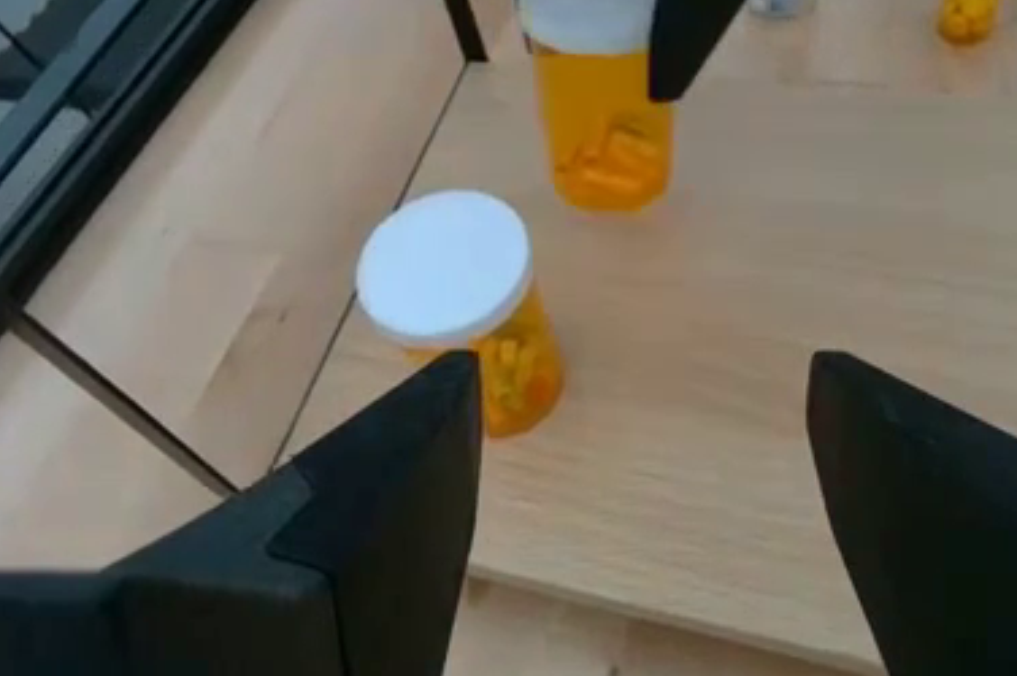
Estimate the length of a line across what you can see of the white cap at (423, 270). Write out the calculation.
Actual size ~ 4.5 cm
Edges: (358, 270), (531, 270)
Size in pixels = 531 - 358 = 173 px
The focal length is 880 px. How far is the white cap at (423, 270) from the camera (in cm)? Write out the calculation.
Depth = focal length * actual size / size in pixels = 880 * 4.5 / 173 = 22.9 cm
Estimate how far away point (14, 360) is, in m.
0.378
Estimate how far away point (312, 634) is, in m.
0.056
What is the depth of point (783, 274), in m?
0.279
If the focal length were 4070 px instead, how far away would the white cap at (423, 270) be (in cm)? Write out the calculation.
Depth = focal length * actual size / size in pixels = 4070 * 4.5 / 173 = 105.9 cm
